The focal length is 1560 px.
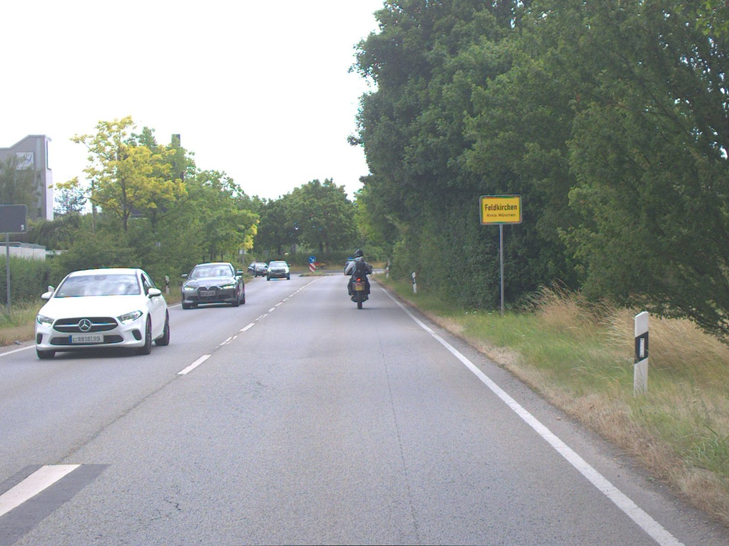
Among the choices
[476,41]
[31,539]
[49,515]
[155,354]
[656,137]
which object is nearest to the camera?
[31,539]

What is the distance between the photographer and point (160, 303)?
84.0 ft

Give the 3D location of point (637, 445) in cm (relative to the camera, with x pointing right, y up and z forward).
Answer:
(214, -134, 1223)

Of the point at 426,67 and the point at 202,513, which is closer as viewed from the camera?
the point at 202,513

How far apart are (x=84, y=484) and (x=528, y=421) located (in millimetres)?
5316

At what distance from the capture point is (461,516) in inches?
358

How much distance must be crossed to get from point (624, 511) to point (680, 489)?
1122 millimetres

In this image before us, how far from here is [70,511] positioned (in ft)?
30.1

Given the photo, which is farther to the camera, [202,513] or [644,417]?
[644,417]

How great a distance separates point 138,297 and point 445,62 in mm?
20393

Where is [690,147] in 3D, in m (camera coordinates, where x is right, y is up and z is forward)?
(3.81, 1.46, 18.27)

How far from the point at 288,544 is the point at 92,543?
3.43 ft

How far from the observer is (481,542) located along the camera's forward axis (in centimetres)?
829

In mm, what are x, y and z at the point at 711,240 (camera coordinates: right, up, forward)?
(4159, 394, 18752)

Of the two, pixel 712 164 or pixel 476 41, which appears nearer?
pixel 712 164

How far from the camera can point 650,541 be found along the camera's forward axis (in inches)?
327

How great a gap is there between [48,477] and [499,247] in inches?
1145

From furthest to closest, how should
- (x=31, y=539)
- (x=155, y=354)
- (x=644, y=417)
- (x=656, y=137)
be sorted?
(x=155, y=354), (x=656, y=137), (x=644, y=417), (x=31, y=539)

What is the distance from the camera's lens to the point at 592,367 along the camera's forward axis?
63.5 feet

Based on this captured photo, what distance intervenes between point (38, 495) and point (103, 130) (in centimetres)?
5184

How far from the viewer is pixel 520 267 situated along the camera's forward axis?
3839 centimetres

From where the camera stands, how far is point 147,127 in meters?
60.7

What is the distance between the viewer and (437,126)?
133ft
